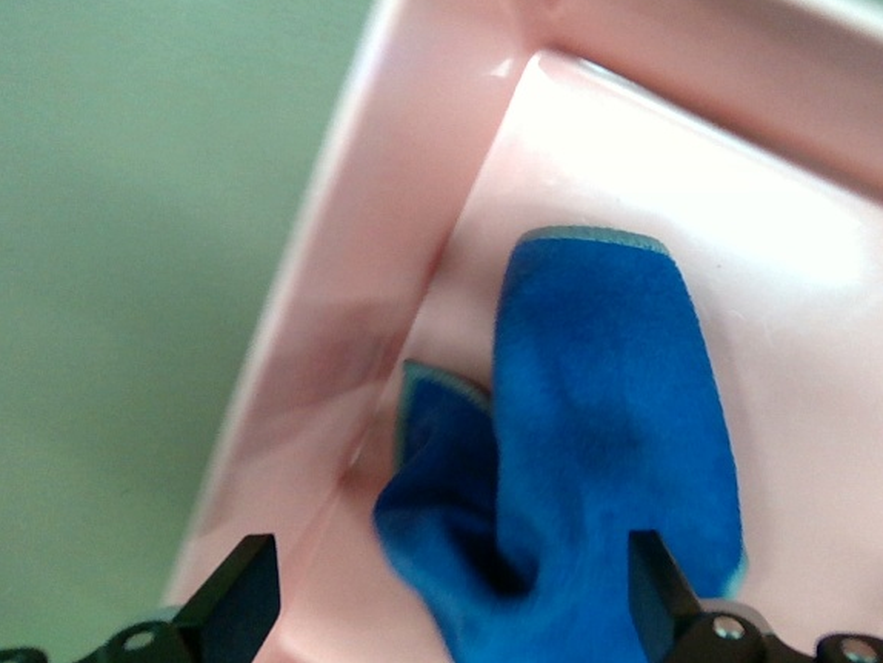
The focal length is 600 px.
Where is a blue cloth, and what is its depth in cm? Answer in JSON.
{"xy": [516, 497], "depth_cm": 19.0}
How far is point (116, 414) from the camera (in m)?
0.293
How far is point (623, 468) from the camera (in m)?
0.191
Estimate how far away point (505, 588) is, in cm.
19.7
